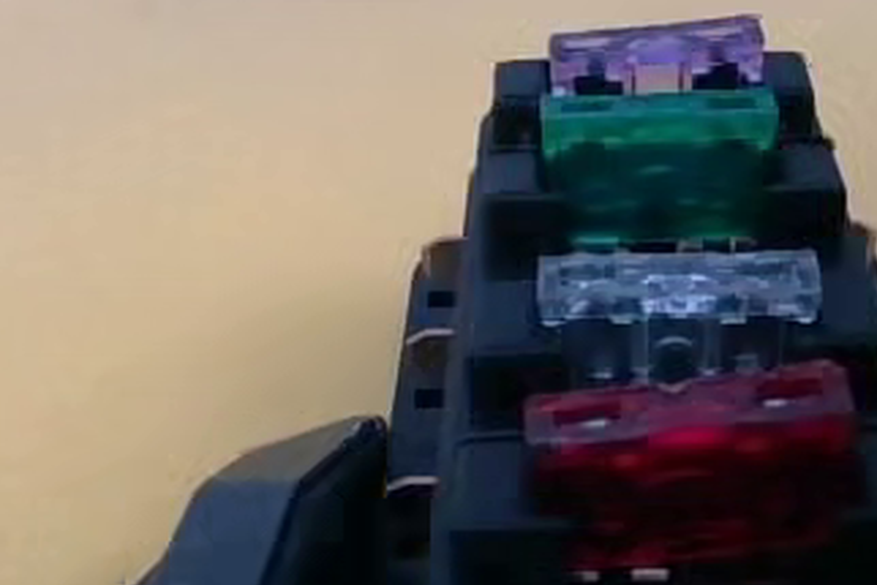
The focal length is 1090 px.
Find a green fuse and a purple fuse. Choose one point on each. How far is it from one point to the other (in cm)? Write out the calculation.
Green fuse: pixel (665, 164), depth ≈ 10.2 cm
Purple fuse: pixel (660, 55), depth ≈ 11.3 cm
Offset in the image plane ≈ 1.3 cm
Depth offset = 11.3 - 10.2 = 1.1 cm
Distance = √(offset in the image plane² + depth offset²) = √(1.3² + 1.1²) = 1.7 cm
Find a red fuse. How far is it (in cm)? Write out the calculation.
Pixel: (714, 469)
Opposite edges: (538, 489), (854, 450)
Span in the image = √((854 - 538)² + (489 - 450)²) = 318 px
Actual span ≈ 2.2 cm
Depth = focal length × actual span / span in the image = 1090 × 2.2 / 318 = 7.5 cm
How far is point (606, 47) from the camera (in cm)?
11.3
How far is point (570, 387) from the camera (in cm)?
8.6
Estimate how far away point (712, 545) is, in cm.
7.5
